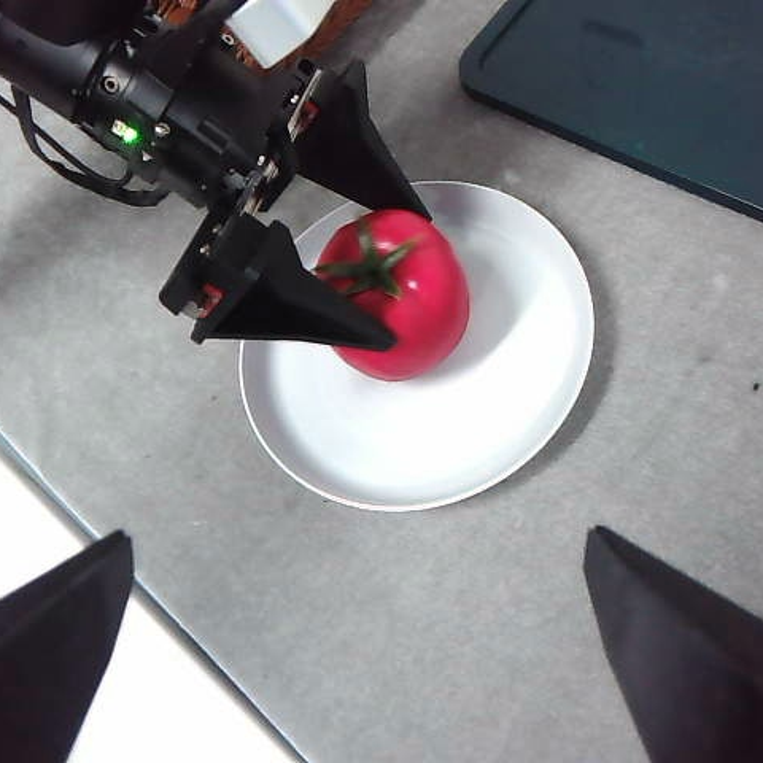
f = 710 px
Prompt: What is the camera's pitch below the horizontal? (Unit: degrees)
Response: 62 deg

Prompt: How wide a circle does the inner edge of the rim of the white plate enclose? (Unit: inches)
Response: 6.9 in

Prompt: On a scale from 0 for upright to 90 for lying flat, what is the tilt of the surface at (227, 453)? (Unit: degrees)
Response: 90 deg

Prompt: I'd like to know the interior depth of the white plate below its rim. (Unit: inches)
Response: 0.6 in

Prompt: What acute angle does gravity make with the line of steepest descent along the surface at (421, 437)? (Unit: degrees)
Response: 90 deg

